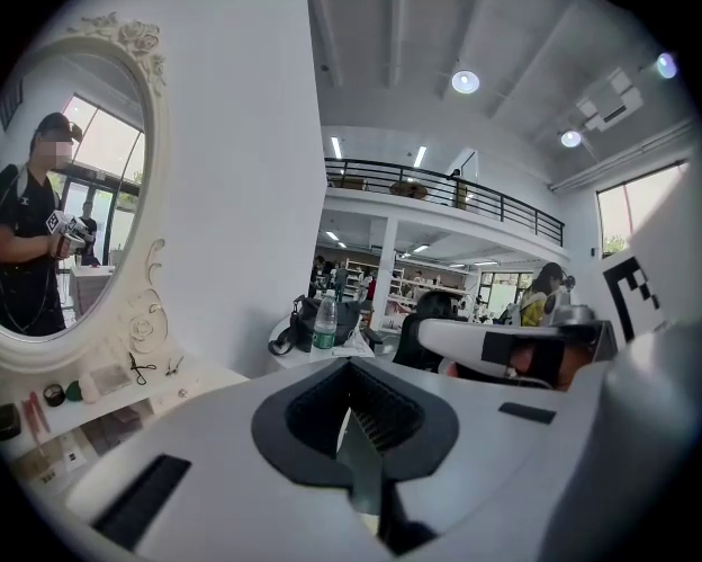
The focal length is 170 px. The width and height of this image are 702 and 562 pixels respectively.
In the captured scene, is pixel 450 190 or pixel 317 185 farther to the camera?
pixel 450 190

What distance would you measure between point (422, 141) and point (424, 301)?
5.193m

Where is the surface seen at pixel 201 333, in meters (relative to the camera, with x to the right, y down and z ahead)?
(-0.523, 0.190, 0.468)

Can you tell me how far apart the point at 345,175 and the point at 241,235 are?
3.728 metres

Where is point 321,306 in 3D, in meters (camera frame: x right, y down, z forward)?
(-0.117, 0.102, 0.658)

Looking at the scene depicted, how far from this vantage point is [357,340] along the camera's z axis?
0.978 m

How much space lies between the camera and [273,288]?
99.6 centimetres

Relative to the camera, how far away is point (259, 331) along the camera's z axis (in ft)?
2.894

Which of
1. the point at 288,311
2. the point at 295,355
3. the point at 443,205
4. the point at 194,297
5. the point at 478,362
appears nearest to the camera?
the point at 478,362

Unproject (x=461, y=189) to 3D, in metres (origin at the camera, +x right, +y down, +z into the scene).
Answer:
(2.728, -2.224, 3.448)

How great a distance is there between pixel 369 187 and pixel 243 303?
3973 millimetres

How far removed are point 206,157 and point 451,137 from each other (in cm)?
544.3

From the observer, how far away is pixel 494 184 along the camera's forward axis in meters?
3.636

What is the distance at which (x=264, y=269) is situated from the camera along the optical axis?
0.860 meters

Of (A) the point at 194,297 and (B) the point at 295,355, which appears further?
(B) the point at 295,355

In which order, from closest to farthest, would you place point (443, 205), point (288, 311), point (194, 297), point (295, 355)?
point (194, 297) < point (295, 355) < point (288, 311) < point (443, 205)

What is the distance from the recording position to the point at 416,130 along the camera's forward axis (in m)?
3.342

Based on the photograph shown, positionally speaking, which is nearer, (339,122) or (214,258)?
(214,258)

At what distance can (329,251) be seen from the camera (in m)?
5.861

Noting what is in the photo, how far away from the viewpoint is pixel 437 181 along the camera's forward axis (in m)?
3.574

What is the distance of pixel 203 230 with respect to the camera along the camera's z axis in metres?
0.422

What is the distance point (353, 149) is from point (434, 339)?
5.866 metres

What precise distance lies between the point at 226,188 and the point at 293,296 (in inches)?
38.53
